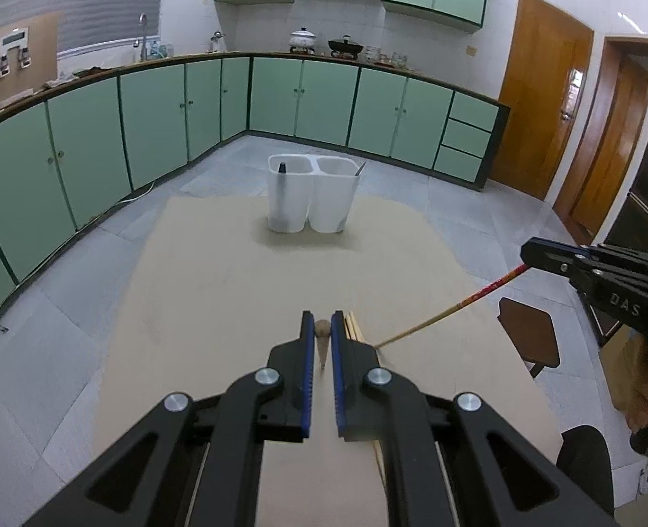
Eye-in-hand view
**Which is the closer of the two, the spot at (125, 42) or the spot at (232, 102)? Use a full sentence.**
When the spot at (125, 42) and the spot at (232, 102) are compared by distance to the camera, the closer is the spot at (125, 42).

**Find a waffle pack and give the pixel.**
I'd need a view that shows the waffle pack, and this one doesn't.

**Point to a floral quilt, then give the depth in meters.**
I can't find the floral quilt in this picture.

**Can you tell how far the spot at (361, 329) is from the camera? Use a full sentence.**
In this image, the depth of the spot at (361, 329) is roughly 0.38 m.

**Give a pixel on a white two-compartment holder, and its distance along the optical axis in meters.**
(313, 200), 0.49 m

